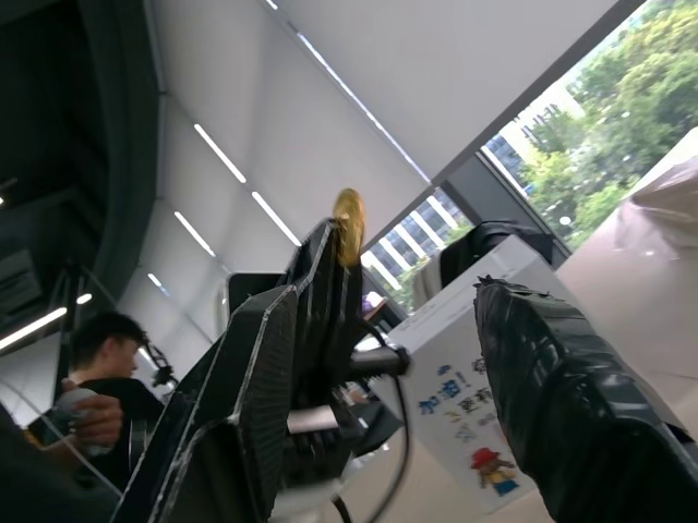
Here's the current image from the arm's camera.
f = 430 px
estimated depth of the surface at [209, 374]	65 millimetres.
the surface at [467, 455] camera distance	330 millimetres.
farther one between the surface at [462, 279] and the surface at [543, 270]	The surface at [462, 279].
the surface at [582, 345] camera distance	66 millimetres.
